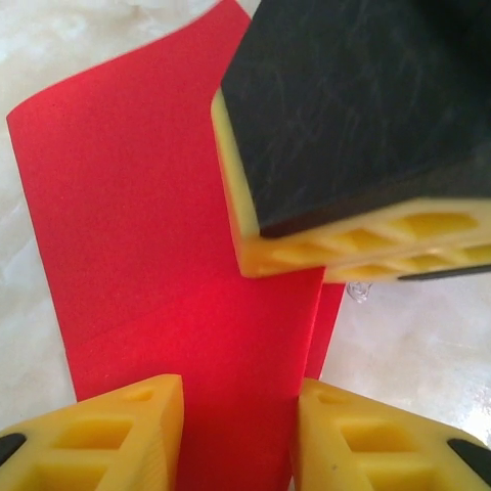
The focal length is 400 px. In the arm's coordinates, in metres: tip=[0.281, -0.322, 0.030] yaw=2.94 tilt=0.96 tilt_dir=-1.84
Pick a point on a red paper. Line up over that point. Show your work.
Red paper: at (114, 143)
Where the gripper would land: (234, 399)
Gap right in the image: about -0.043 m
Gap up in the image: about 0.084 m
Image right, in the arm's axes = (cos(yaw), sin(yaw)) = (cos(2.94), sin(2.94)) = (-0.980, 0.200)
Image up, in the arm's axes = (-sin(yaw), cos(yaw)) = (-0.200, -0.980)
Move = gap right * image right + gap up * image up = -0.043 * (-0.980, 0.200) + 0.084 * (-0.200, -0.980) = (0.025, -0.091) m
Goal = tip + move = (0.281, -0.322) + (0.025, -0.091) = (0.306, -0.413) m
Length of the move = sqrt(0.025^2 + (-0.091)^2) = 0.094 m
Lined up already (within 0.02 m)? 0.094 >= 0.02, so no
